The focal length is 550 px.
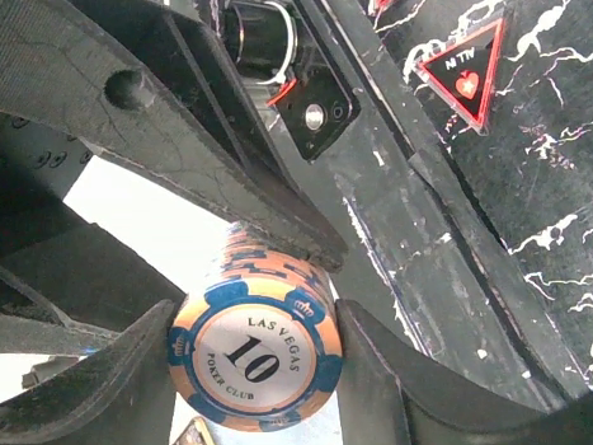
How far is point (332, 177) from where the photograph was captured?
1.457ft

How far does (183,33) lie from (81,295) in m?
0.076

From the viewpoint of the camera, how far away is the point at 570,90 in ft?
0.974

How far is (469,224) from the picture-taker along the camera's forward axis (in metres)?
0.355

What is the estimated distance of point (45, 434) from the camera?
55 mm

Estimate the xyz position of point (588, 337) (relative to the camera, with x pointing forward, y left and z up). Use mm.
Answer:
(305, -158, -62)

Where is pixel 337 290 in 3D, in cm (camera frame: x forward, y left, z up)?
(45.2, -3.2, -5.6)

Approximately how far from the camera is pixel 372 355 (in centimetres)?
9.8

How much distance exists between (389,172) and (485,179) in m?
0.079

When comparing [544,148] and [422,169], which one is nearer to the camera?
[544,148]

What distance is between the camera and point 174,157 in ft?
0.374

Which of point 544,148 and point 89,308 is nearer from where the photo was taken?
point 89,308

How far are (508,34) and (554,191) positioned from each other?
92 mm

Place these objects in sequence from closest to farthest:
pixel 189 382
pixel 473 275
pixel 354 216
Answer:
pixel 189 382
pixel 473 275
pixel 354 216

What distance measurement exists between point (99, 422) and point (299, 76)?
407 mm

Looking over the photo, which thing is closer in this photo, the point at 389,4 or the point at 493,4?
the point at 493,4

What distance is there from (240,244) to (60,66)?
68 mm

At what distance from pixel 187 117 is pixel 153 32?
0.118 feet

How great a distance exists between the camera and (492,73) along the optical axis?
0.322m

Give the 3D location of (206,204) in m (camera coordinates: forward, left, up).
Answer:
(0.124, 0.021, 0.004)

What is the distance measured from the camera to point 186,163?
0.116 meters

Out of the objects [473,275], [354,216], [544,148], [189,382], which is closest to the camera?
[189,382]

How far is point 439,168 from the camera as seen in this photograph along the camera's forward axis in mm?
366
